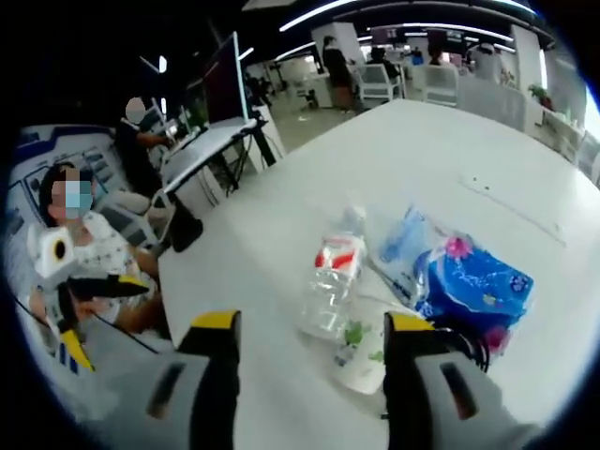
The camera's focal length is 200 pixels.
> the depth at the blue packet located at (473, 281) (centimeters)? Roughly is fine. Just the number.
15
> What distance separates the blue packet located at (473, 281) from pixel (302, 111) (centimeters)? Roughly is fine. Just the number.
479
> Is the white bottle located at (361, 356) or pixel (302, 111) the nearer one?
white bottle located at (361, 356)
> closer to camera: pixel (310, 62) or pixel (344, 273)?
pixel (344, 273)
